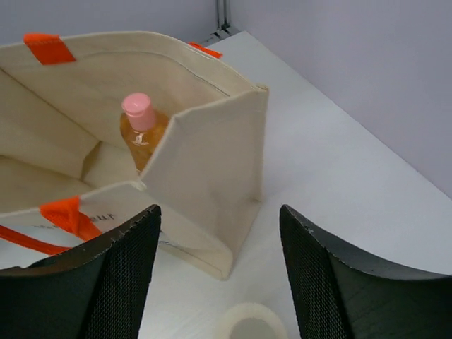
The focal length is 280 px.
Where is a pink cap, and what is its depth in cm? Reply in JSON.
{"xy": [137, 105], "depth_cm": 29.7}
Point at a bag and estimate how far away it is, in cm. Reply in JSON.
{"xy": [65, 87], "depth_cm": 35.4}
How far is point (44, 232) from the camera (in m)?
0.435
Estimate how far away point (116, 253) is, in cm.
8.8
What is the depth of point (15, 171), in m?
0.357
